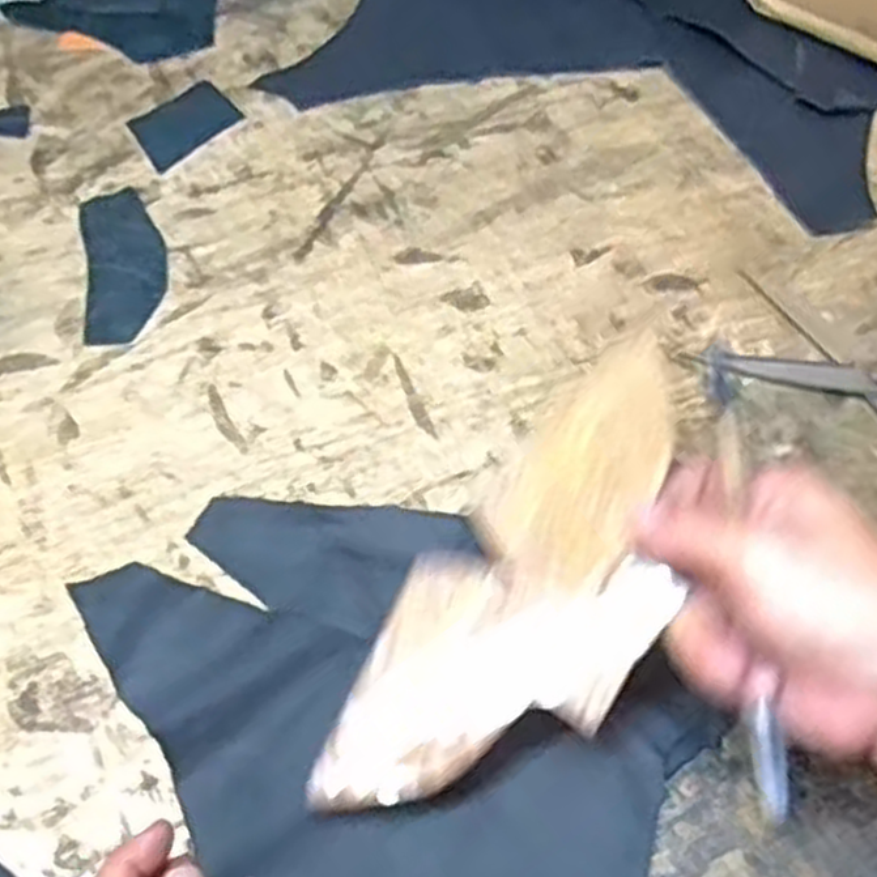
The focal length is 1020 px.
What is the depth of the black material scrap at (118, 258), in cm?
47.1
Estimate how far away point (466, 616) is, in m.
0.336
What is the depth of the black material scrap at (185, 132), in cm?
51.0
